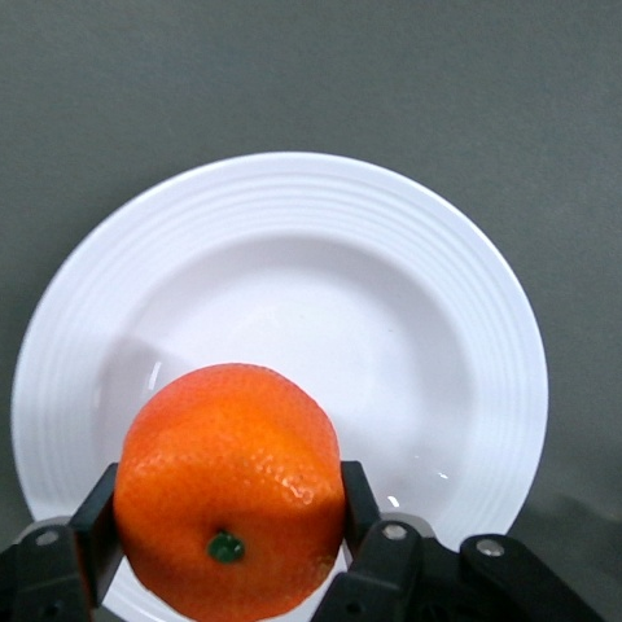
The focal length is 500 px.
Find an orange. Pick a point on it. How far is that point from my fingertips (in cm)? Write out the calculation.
Where the fingertips would meet: at (236, 506), depth ≈ 16.4 cm
Orange: at (228, 490), depth ≈ 12.1 cm
Forward = object depth - fingertip depth = 12.1 - 16.4 = -4.3 cm
Right of the fingertips ≈ 0.1 cm
Down from the fingertips ≈ -2.0 cm
Total distance = √(forward² + right² + down²) = √((-4.3)² + 0.1² + (-2.0)²) = 4.7 cm
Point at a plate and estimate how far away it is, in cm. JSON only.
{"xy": [83, 350], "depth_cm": 20.0}
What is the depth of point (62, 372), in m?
0.199
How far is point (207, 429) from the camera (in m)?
0.126
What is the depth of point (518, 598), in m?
0.090
